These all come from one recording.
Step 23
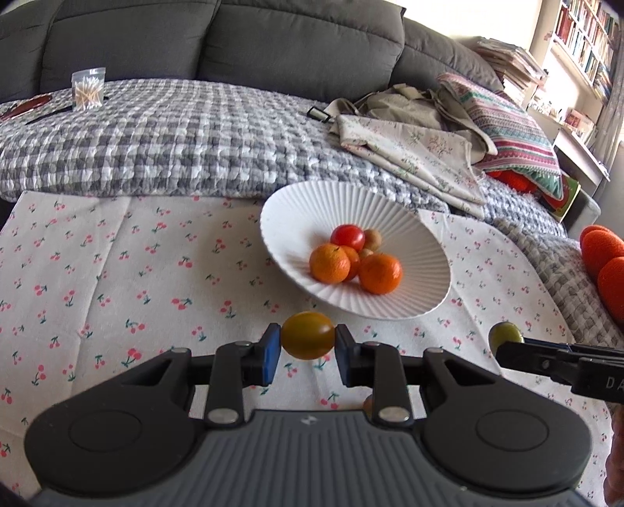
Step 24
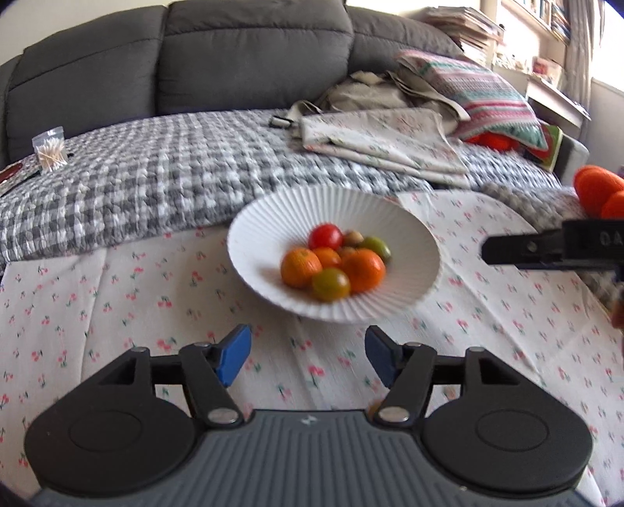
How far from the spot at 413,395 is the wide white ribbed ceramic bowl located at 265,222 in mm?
274
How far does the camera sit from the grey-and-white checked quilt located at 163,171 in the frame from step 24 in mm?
346
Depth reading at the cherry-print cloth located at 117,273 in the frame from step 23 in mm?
235
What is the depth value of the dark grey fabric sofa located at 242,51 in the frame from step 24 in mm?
648
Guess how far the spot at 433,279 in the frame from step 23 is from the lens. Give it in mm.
293
